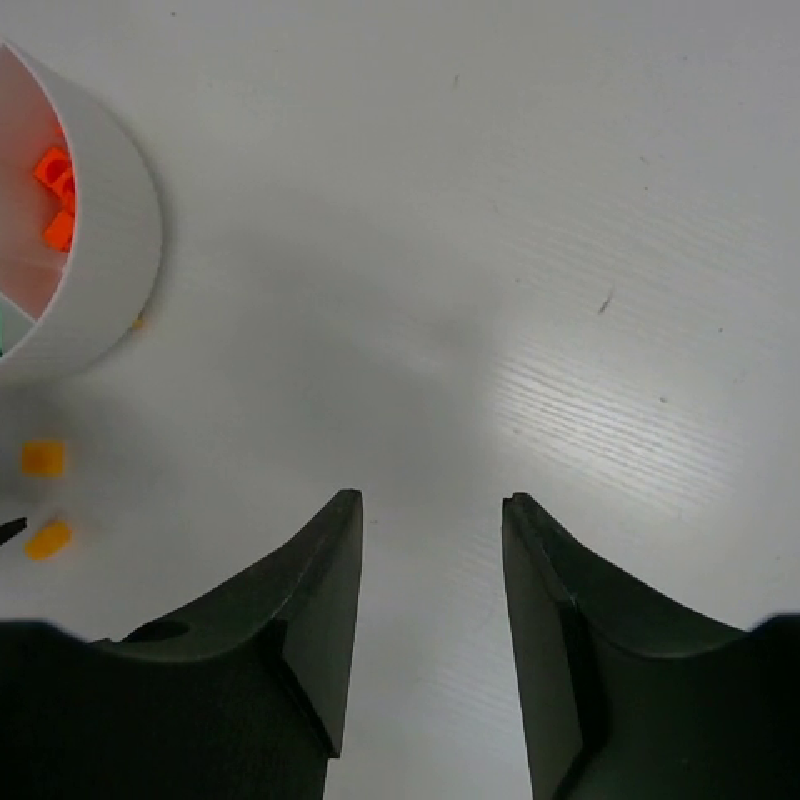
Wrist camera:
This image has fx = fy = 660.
### how far ahead along the gripper direction is the orange lego at (40, 457)
[A] 24.3 centimeters [B] 12.5 centimeters
B

### Figure out whether the orange lego at (40, 457) lies left or right of the hand.
[A] right [B] left
B

